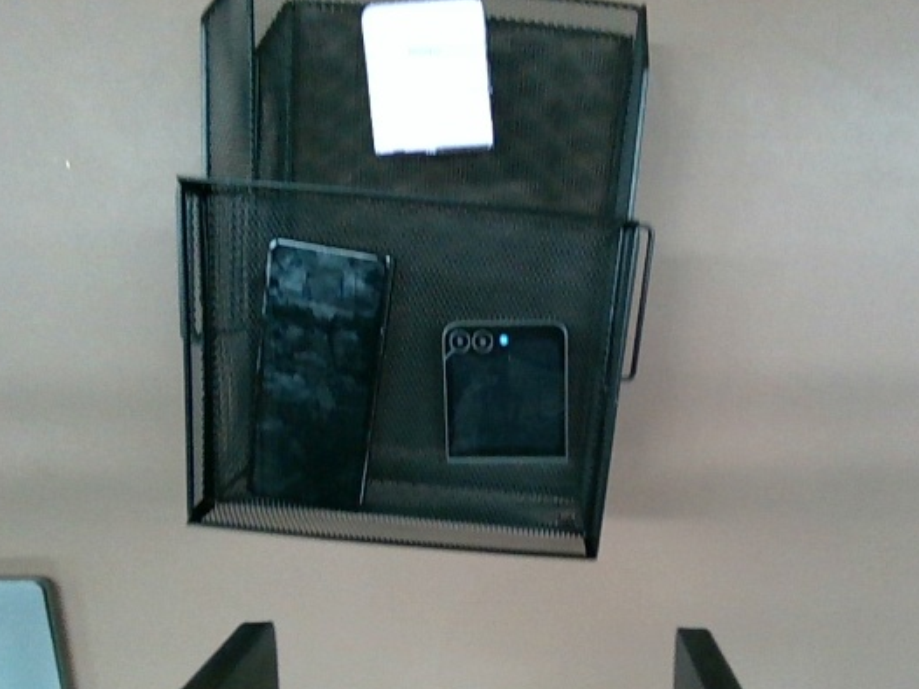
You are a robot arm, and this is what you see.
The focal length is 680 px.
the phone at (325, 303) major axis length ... 155 mm
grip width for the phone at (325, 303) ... 70 mm
